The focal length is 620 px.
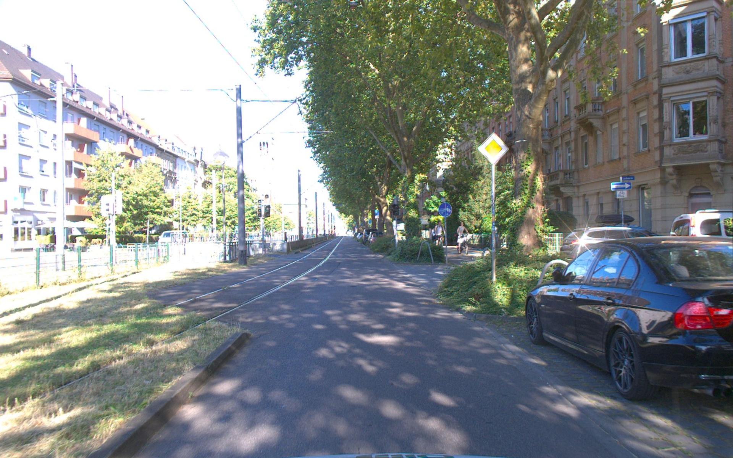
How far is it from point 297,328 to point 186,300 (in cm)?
549

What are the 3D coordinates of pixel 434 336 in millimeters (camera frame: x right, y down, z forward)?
(939, 1599, 9307)

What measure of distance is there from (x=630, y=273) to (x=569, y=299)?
38.6 inches

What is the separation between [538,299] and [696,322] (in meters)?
3.34

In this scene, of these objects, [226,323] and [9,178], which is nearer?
[226,323]

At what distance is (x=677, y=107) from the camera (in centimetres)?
2909

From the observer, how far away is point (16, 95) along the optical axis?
2292 inches

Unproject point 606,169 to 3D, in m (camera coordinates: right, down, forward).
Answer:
(14.06, -3.18, 36.99)

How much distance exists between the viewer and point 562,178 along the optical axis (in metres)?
41.6

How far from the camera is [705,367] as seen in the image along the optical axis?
4725 mm

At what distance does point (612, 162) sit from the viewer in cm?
3605

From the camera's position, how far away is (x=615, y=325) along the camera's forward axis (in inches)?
228

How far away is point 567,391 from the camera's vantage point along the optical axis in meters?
5.98

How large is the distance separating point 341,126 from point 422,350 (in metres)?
32.8

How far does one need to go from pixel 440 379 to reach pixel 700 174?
27.4 meters

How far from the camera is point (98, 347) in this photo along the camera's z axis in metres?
8.28

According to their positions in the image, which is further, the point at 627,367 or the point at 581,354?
the point at 581,354

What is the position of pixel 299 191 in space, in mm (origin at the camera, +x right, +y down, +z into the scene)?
(-6836, -3050, 57843)

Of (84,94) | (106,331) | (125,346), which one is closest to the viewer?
(125,346)

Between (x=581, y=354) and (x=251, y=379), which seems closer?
(x=251, y=379)

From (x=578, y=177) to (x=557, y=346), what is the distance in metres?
36.0

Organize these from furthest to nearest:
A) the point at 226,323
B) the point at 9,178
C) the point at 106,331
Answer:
the point at 9,178, the point at 226,323, the point at 106,331

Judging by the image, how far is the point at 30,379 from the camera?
21.3 ft
